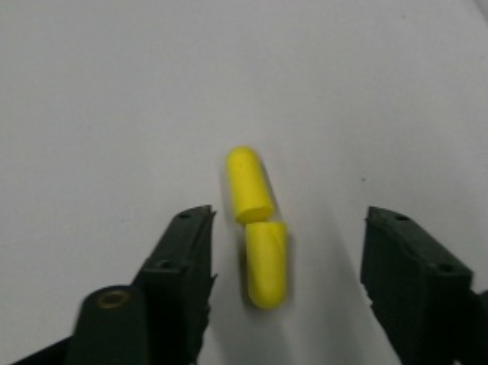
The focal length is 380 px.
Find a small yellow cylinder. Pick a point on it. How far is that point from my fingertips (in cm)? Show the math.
Where the fingertips would meet: pixel (280, 228), depth ≈ 11.2 cm
Small yellow cylinder: pixel (247, 185), depth ≈ 11.3 cm
Ahead = object depth − fingertip depth = 11.3 − 11.2 = 0.1 cm
Right of the fingertips ≈ -1.0 cm
Down from the fingertips ≈ -1.3 cm
Straight-line distance = √(ahead² + right² + down²) = √(0.1² + (-1.0)² + (-1.3)²) = 1.6 cm
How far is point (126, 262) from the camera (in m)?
0.117
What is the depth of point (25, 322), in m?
0.111
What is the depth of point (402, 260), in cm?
7.4
